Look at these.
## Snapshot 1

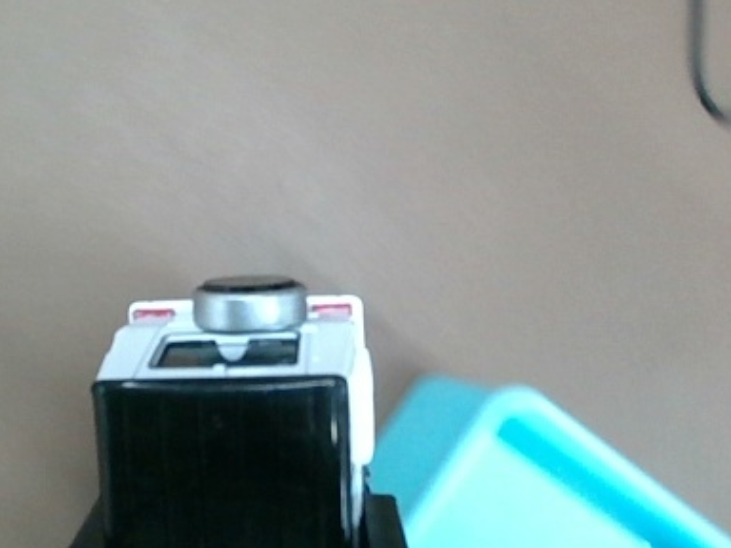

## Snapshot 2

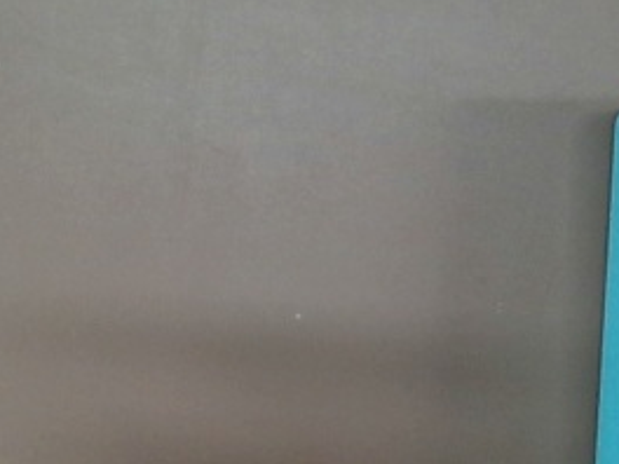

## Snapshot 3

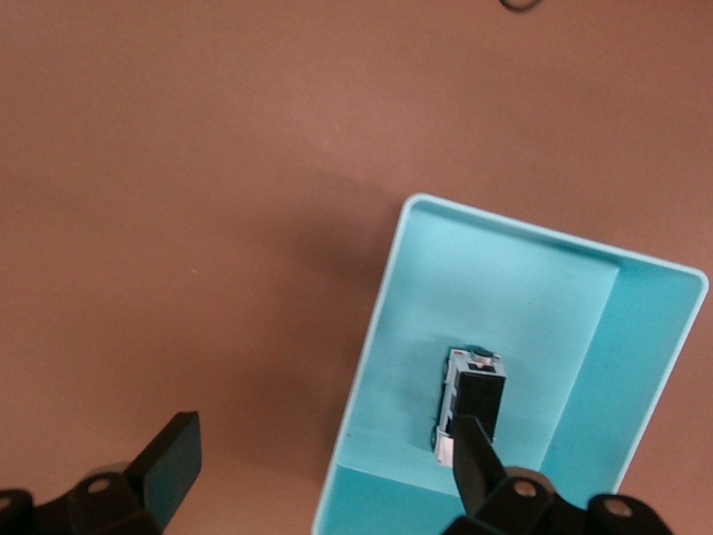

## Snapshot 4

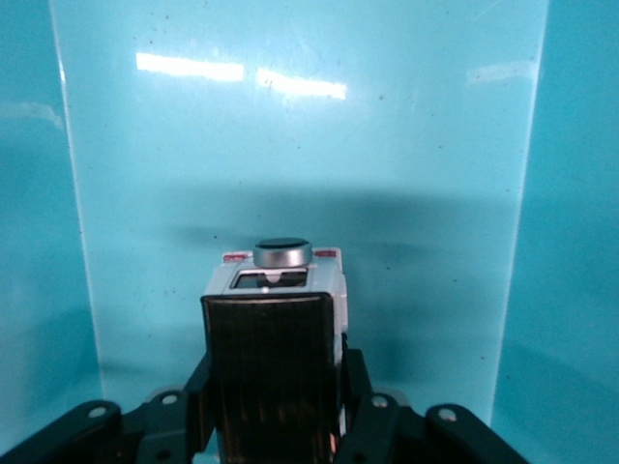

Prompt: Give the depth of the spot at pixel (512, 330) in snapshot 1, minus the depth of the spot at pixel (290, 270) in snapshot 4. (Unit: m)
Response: 0.229

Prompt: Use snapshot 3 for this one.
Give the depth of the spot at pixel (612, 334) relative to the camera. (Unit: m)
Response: 0.413

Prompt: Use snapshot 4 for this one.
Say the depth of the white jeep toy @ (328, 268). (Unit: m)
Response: 0.138

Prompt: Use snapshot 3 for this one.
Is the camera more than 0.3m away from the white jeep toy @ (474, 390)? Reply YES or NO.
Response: YES

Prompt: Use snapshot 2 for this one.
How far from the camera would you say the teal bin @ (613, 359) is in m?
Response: 0.558

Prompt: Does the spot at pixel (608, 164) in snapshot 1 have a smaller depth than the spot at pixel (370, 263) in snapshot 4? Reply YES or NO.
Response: NO

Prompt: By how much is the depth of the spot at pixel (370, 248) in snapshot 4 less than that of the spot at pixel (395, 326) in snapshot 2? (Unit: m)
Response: 0.382

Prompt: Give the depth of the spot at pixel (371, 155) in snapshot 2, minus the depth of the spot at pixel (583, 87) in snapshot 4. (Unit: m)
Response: 0.415

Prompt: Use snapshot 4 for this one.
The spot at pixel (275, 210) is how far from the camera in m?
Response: 0.185

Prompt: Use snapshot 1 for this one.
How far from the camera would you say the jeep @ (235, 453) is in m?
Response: 0.124

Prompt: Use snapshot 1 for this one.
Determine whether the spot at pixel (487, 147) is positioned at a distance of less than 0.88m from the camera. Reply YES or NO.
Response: YES

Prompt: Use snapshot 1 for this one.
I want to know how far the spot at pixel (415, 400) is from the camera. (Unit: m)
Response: 0.343

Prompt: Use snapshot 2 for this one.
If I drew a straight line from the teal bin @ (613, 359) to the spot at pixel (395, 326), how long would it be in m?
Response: 0.134

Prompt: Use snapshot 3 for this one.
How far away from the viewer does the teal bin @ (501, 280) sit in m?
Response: 0.430

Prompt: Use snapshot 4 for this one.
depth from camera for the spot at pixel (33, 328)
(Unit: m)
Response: 0.157

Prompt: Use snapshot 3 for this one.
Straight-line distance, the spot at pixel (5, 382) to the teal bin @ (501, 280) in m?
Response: 0.550

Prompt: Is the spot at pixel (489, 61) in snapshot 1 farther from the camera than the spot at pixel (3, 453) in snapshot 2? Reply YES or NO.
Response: NO

